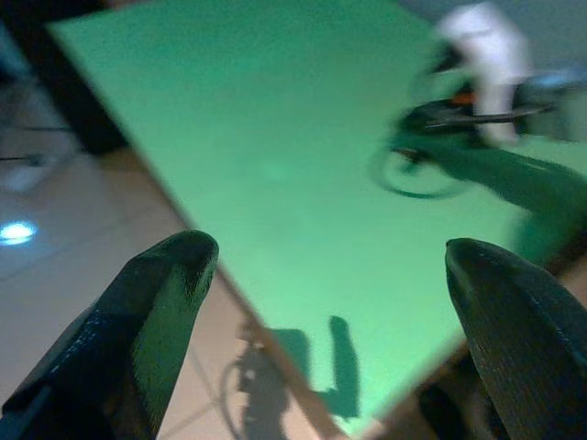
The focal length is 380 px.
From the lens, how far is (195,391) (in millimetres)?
745

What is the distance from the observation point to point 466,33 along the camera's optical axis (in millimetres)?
265

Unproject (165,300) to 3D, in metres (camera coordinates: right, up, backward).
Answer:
(-0.025, -0.015, -0.071)

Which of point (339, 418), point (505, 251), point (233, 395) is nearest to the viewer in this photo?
point (505, 251)

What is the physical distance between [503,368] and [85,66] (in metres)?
0.509

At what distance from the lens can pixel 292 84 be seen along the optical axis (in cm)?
43.6

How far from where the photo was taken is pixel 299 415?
2.422ft

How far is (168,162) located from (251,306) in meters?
0.167

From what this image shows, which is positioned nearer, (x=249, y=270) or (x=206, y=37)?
(x=249, y=270)

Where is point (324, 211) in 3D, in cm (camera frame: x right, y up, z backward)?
(2.4, 1.0, -33.5)

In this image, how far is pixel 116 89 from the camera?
1.350 feet

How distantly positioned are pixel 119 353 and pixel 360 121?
0.383 metres

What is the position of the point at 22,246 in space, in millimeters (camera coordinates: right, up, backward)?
(-650, -55, -873)

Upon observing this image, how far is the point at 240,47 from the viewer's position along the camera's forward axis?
0.475 m

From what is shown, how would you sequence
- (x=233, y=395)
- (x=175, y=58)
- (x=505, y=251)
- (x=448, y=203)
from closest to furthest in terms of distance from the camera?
(x=505, y=251) → (x=448, y=203) → (x=175, y=58) → (x=233, y=395)

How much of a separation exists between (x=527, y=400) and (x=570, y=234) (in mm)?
344

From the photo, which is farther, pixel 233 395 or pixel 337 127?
pixel 233 395

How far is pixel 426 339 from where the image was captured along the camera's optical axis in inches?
10.87

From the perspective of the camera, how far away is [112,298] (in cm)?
6.8

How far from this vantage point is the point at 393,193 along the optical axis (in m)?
0.351

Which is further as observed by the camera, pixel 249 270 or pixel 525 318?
pixel 249 270

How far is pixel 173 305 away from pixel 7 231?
1055 millimetres

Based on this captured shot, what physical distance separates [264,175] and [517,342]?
302mm
